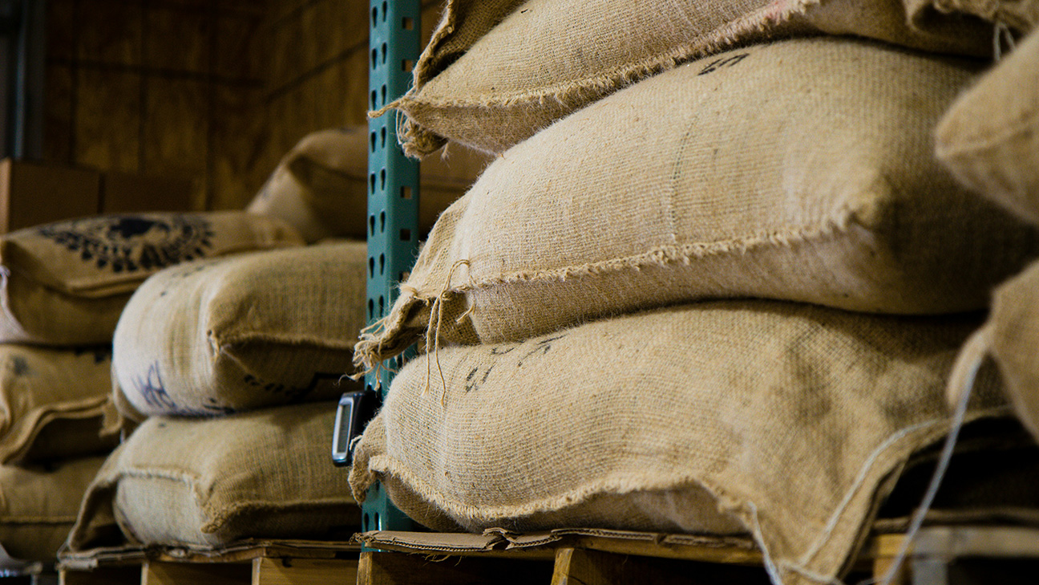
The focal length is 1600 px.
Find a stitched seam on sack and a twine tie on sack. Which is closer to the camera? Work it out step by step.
Stitched seam on sack: at (665, 256), depth: about 192.5 cm
Twine tie on sack: at (436, 331), depth: about 220.0 cm
Depths: 192.5 < 220.0
Answer: stitched seam on sack
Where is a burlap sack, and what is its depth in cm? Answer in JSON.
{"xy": [220, 482], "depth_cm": 265.2}
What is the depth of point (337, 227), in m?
3.853
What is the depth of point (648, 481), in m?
1.836
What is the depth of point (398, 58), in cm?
257.8
